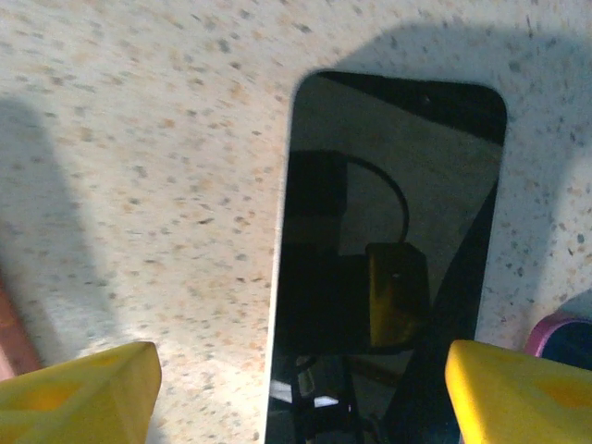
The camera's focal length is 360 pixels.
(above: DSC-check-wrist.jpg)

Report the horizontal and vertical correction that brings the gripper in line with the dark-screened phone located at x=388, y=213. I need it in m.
right 0.031 metres, up 0.020 metres
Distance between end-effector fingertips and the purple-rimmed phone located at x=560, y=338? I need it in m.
about 0.093 metres
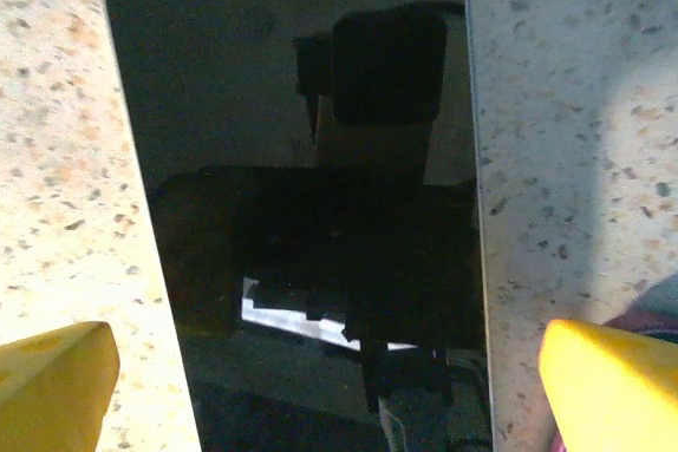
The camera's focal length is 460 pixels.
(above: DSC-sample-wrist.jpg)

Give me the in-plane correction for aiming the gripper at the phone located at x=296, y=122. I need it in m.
left 0.007 metres, up 0.037 metres
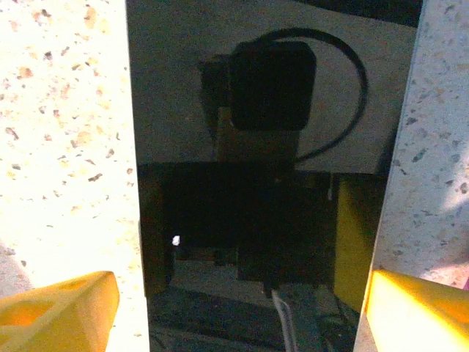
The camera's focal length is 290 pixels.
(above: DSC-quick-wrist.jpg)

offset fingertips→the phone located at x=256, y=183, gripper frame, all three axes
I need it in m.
right 0.005 metres, up 0.031 metres, forward 0.012 metres
